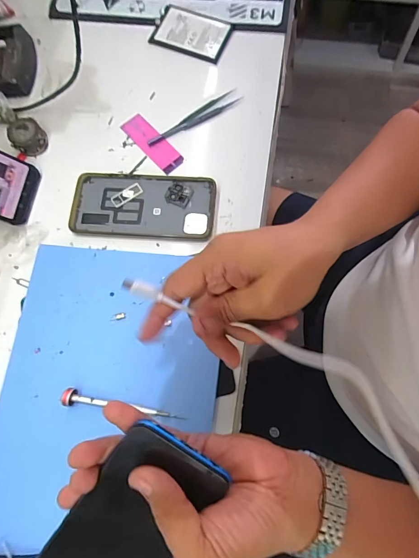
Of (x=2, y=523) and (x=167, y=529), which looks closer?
(x=167, y=529)

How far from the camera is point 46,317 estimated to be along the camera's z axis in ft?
1.295

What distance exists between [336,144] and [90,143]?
1.088 metres

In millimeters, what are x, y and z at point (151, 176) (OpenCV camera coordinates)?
(-65, -123, 428)

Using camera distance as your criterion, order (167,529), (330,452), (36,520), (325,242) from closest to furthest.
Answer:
(167,529), (325,242), (36,520), (330,452)

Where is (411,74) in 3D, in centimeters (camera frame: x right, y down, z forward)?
(81.1, -81.2, 127.9)

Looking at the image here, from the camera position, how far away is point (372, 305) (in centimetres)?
33.8

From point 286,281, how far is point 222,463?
0.432 ft

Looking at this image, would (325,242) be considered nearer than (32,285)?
Yes

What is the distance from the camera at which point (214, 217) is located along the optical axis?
40.2 cm

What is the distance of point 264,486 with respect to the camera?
0.218 meters

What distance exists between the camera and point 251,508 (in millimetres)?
204

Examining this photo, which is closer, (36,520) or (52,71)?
(36,520)

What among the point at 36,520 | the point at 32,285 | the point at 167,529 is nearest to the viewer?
the point at 167,529

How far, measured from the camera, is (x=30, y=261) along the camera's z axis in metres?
0.428

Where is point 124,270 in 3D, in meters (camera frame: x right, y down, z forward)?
(-0.090, -0.008, 0.395)

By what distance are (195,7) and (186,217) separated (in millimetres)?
328

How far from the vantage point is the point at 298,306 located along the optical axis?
241 mm

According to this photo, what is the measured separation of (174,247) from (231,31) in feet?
1.051

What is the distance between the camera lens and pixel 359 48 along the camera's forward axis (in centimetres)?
137.0

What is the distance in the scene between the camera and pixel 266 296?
229 mm

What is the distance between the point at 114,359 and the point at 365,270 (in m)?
0.290

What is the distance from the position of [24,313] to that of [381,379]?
0.389 meters
